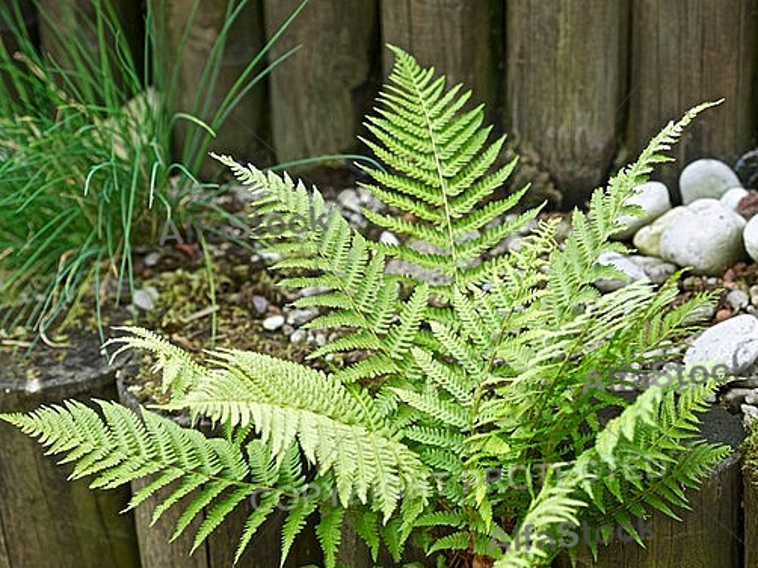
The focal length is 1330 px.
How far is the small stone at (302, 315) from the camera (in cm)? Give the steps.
Opposite edges: (286, 317), (317, 314)
True size ≈ 7.0 cm
Size in pixels = √((317 - 286)² + (317 - 314)²) = 31 px
Depth = focal length · true size / size in pixels = 1330 · 7.0 / 31 = 300.3 cm
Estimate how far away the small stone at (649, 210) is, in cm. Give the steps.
Opposite edges: (613, 235), (669, 195)
True size ≈ 16.1 cm
Size in pixels = √((669 - 613)² + (235 - 195)²) = 69 px
Depth = focal length · true size / size in pixels = 1330 · 16.1 / 69 = 310.3 cm
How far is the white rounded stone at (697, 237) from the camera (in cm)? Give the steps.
Opposite edges: (659, 242), (743, 242)
True size ≈ 18.7 cm
Size in pixels = 743 - 659 = 84 px
Depth = focal length · true size / size in pixels = 1330 · 18.7 / 84 = 296.1 cm
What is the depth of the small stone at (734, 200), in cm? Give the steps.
Opposite edges: (741, 187), (726, 207)
True size ≈ 5.8 cm
Size in pixels = √((741 - 726)² + (207 - 187)²) = 25 px
Depth = focal length · true size / size in pixels = 1330 · 5.8 / 25 = 308.6 cm
